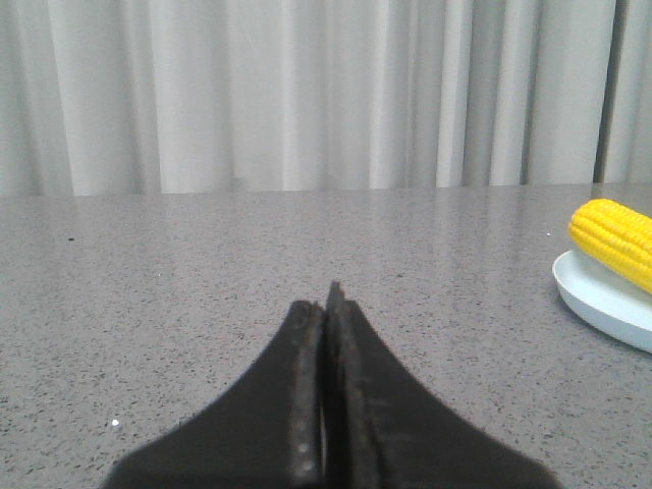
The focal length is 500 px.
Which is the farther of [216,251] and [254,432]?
[216,251]

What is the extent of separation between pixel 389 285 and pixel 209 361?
16.6 cm

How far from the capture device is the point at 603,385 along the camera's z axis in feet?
0.929

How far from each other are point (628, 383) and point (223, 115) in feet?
1.989

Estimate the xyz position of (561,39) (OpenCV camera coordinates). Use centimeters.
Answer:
(34.8, -27.0, 74.5)

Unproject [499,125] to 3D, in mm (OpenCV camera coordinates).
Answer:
(262, -146, 762)

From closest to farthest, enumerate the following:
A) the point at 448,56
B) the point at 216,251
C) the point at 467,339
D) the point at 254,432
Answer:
1. the point at 254,432
2. the point at 467,339
3. the point at 216,251
4. the point at 448,56

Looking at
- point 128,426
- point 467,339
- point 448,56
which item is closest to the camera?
point 128,426

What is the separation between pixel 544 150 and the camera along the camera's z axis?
797 mm

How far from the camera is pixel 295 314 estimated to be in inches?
4.42

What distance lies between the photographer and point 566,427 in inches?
9.88

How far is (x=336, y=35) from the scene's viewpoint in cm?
71.4

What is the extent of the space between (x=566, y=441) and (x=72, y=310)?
0.343m

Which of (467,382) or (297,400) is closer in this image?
(297,400)

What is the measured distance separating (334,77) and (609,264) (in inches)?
18.41

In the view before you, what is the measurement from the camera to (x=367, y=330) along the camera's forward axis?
10.3cm

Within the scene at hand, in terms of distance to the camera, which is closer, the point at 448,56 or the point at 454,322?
the point at 454,322

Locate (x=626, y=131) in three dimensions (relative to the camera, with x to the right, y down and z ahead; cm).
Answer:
(45.9, -13.8, 77.3)

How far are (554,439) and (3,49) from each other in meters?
0.798

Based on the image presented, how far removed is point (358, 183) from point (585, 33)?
39.3cm

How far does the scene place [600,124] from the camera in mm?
774

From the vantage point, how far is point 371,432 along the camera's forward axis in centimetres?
6.7

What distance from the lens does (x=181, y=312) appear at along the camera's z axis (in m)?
0.378
